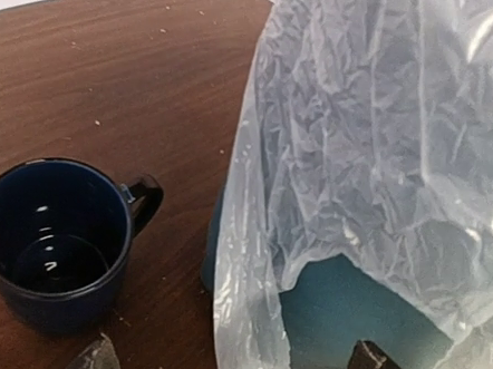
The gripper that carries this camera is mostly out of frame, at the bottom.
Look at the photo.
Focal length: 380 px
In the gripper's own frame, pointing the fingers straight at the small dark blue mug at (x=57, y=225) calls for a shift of 12 centimeters left and 5 centimeters down.
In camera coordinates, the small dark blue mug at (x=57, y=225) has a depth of 24 centimeters.
